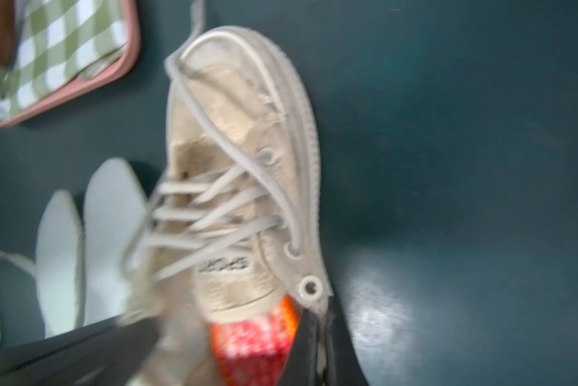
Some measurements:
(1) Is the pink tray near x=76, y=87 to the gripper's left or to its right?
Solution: left
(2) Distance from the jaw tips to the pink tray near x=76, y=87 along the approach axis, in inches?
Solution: 6.2
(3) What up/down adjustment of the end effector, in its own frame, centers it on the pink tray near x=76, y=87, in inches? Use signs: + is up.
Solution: 3.0
